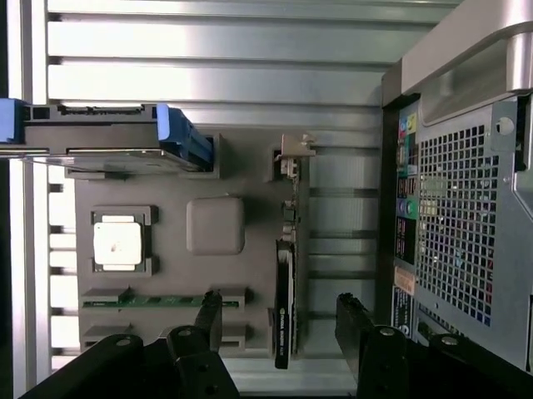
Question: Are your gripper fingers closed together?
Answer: No, they're apart.

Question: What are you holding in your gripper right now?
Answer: Nothing.

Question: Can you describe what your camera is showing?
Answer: A grey board fitted with computer-like parts lies on a ridged metal surface, with a metal computer case to the right and my open black gripper at the bottom.

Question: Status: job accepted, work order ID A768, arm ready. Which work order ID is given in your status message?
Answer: A768

Question: Hey, how wide's the raised square block near (x=215, y=224)? In cm, please. Answer in JSON.
Answer: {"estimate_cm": 2.9}

